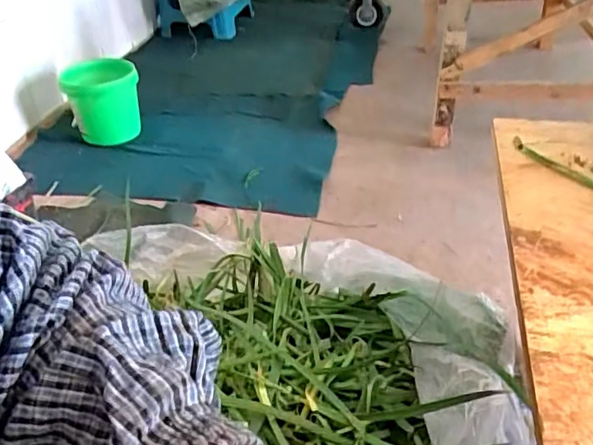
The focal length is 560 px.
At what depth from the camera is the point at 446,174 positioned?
1.278 meters

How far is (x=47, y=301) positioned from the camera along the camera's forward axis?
0.837ft

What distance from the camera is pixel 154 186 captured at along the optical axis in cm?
140.3

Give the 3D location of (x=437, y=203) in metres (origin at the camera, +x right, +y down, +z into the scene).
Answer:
(0.311, -0.042, 1.236)

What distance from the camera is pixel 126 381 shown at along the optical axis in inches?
8.71

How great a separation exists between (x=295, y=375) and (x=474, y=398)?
0.595 ft

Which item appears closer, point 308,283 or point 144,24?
point 308,283

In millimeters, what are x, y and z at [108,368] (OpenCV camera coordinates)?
(-75, 58, 223)

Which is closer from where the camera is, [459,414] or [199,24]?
[459,414]

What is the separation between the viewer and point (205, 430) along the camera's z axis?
21.5 cm

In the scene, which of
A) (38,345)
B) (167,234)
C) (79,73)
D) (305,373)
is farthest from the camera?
(79,73)

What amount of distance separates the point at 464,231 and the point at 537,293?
0.840 meters

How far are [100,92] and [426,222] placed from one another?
823 millimetres

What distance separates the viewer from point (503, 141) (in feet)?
1.612

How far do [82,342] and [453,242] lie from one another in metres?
0.988

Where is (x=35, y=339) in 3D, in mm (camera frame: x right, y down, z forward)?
(-113, 50, 242)

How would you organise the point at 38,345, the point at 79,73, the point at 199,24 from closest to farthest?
the point at 38,345
the point at 79,73
the point at 199,24

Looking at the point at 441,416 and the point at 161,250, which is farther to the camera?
the point at 161,250

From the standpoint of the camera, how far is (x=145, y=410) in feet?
0.707

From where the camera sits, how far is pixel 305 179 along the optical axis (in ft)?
4.427

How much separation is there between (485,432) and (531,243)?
0.551 ft

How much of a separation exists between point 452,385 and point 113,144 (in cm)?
117.2

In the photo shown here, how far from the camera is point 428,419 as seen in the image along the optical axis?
1.684ft
